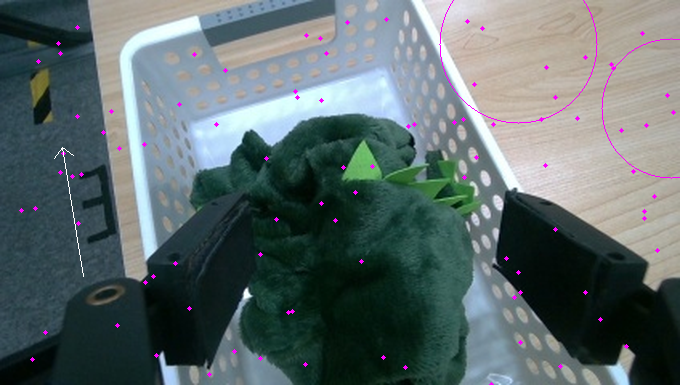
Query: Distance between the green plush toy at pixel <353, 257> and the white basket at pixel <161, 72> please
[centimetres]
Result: 16.4
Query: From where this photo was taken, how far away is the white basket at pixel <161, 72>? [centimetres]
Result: 20.9
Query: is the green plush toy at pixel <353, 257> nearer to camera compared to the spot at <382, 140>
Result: Yes.
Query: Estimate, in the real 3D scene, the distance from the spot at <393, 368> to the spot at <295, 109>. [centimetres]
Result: 19.2
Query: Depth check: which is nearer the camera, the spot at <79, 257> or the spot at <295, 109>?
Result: spot at <295, 109>
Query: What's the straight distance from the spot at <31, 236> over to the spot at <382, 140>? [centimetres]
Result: 103.8
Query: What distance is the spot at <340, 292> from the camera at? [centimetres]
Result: 14.8
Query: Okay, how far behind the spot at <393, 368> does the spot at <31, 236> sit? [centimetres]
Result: 72.3
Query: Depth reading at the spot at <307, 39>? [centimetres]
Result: 28.2
